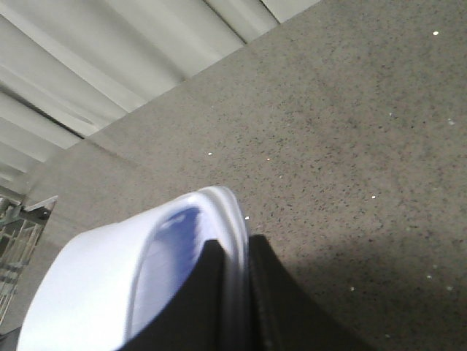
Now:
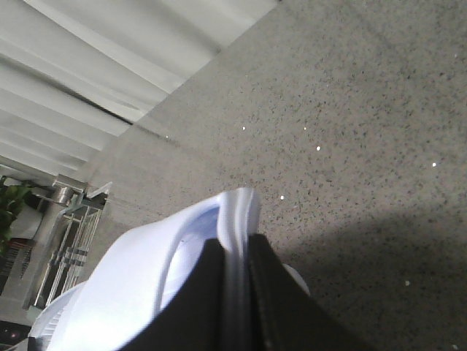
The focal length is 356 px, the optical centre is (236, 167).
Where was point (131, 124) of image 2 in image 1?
[83, 138]
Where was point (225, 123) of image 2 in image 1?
[190, 147]
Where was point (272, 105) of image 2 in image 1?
[237, 136]
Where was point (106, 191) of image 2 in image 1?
[46, 206]
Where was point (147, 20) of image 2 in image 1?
[118, 43]
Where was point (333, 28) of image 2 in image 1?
[294, 76]
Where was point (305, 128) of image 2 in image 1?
[268, 159]
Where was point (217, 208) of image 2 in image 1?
moved
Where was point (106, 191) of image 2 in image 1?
[48, 206]
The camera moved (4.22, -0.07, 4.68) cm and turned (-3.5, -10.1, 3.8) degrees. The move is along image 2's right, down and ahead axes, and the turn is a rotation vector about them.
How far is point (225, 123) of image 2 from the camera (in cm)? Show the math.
Match in image 1: (190, 147)
Lens distortion: small
Corrected for the turn = (190, 147) rotated by (3.5, 10.1, -3.8) degrees = (251, 126)
Parallax in x = 251 - 225 = 26 px
Pixels from centre = 251 - 236 = 15 px
Depth = (focal length * move right - pixels from centre * move ahead) / parallax = (356 * 4.22 - 15 * 4.68) / 26 = (1502.32 - 70.2) / 26 = 1432.12 / 26 = 55.1 cm
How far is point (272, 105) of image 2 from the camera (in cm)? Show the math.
Match in image 1: (237, 136)
Lens distortion: small
Corrected for the turn = (237, 136) rotated by (3.5, 10.1, -3.8) degrees = (298, 111)
Parallax in x = 298 - 272 = 26 px
Pixels from centre = 298 - 236 = 62 px
Depth = (focal length * move right - pixels from centre * move ahead) / parallax = (356 * 4.22 - 62 * 4.68) / 26 = (1502.32 - 290.16) / 26 = 1212.16 / 26 = 46.6 cm
